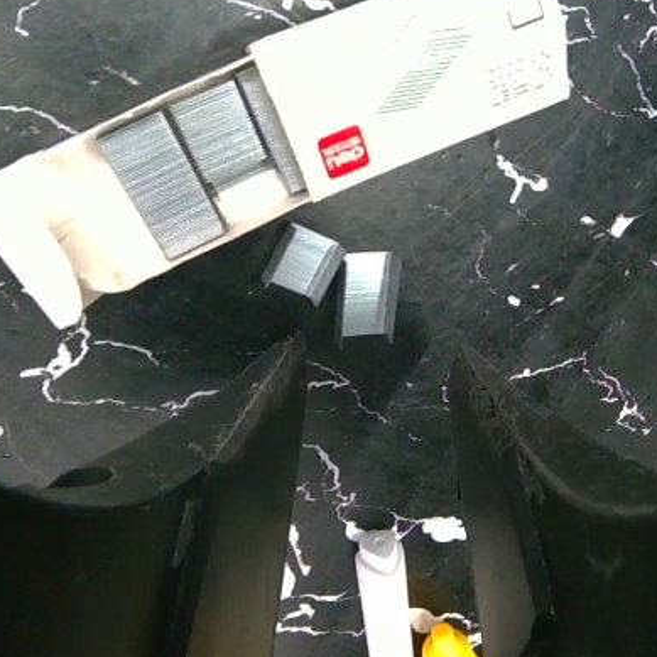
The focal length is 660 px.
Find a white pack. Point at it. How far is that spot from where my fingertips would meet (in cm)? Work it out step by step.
Where the fingertips would meet: at (374, 360), depth: about 14.9 cm
White pack: at (294, 105), depth: about 11.2 cm
Forward = object depth - fingertip depth = 11.2 - 14.9 = -3.7 cm
Right of the fingertips: about -1.3 cm
Down from the fingertips: about -4.8 cm
Total distance = sqrt(forward^2 + right^2 + down^2) = sqrt((-3.7)^2 + (-1.3)^2 + (-4.8)^2) = 6.2 cm
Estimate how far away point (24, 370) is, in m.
0.131
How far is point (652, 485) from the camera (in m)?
0.072
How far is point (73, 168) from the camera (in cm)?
11.4
